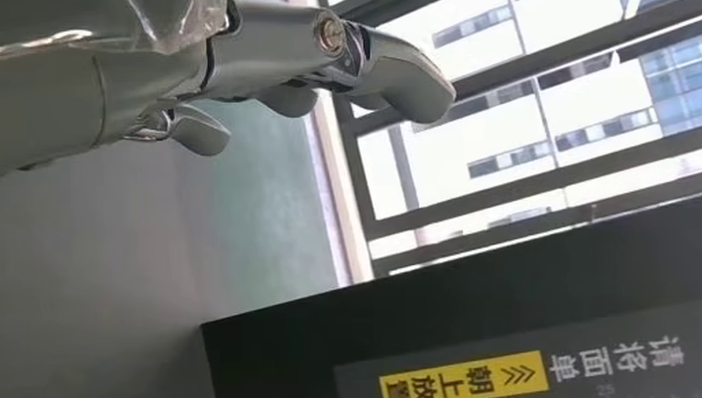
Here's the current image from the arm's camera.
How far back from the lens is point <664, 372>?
11.1 inches
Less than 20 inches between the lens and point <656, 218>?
yes
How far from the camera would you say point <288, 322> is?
14.0 inches
